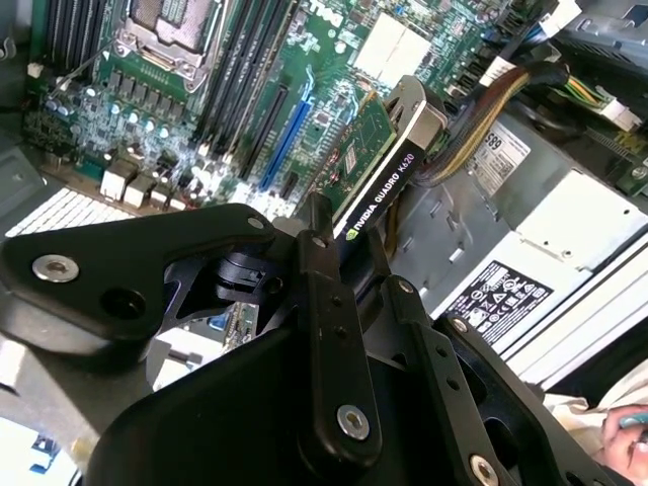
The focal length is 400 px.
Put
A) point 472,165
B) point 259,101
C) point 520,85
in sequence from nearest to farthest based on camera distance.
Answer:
1. point 520,85
2. point 472,165
3. point 259,101

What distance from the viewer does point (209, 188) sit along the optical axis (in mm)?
372

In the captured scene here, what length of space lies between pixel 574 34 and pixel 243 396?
0.975 ft

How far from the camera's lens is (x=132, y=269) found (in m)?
0.073

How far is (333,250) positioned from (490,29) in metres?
0.273

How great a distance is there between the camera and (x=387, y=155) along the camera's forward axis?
0.407 ft

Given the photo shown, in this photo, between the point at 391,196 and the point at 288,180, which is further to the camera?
the point at 288,180

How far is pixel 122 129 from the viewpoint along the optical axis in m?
0.343

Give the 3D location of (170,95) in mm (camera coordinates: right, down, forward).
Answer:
(-125, -120, 327)

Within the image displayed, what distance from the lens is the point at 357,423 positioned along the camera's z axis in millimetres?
64

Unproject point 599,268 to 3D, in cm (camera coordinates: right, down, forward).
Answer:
(16.9, 1.6, 24.2)

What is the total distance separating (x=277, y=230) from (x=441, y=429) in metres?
0.072

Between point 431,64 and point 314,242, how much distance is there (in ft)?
0.844

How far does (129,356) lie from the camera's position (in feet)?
0.212

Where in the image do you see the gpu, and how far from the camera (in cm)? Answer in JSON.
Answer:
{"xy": [377, 175], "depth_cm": 12.6}

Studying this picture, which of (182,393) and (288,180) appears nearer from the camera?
(182,393)

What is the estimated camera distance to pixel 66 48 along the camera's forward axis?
0.307 meters

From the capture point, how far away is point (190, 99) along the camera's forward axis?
12.93 inches
